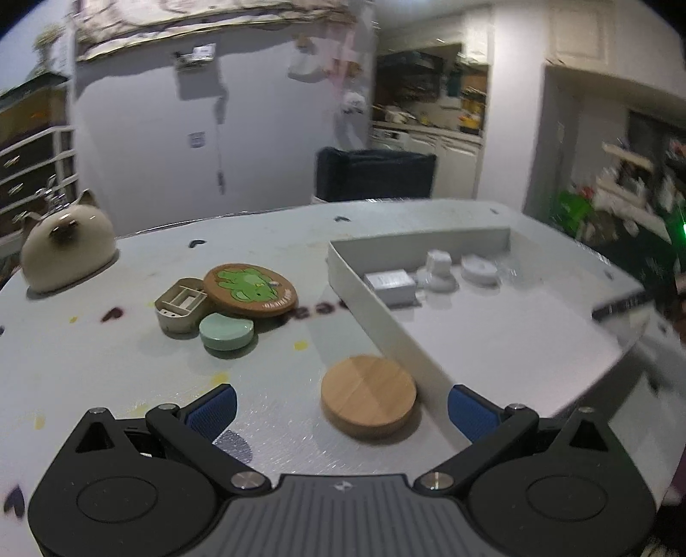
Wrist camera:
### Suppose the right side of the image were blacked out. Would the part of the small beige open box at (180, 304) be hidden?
no

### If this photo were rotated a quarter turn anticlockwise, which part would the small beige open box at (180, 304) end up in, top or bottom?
bottom

